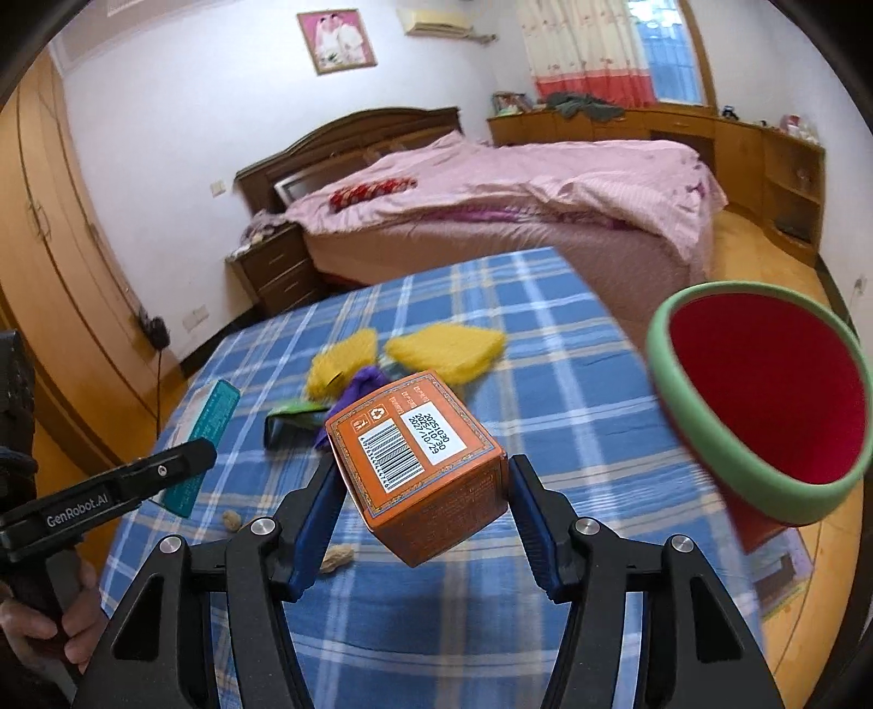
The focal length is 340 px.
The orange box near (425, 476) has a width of 4.7 cm.
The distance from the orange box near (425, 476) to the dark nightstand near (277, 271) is 192.1 cm.
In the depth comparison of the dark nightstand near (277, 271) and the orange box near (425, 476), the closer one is the orange box.
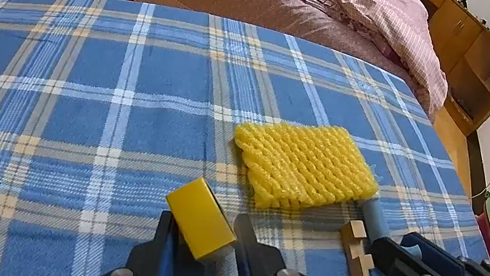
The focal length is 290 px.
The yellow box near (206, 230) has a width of 1.7 cm.
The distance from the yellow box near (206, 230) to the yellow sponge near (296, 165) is 8.0 cm.
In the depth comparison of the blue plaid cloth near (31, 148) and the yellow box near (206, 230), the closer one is the yellow box.
